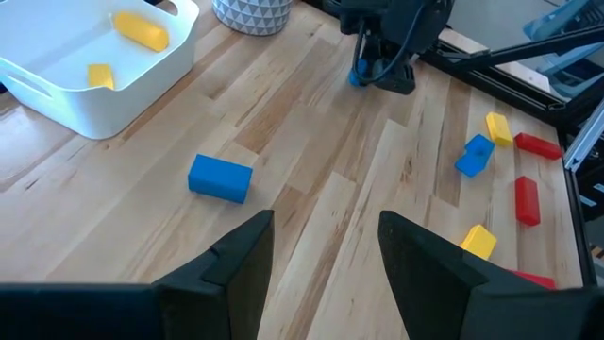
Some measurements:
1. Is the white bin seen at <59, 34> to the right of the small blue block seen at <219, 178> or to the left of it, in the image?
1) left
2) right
1
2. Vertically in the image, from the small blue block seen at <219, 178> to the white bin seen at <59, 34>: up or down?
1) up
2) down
1
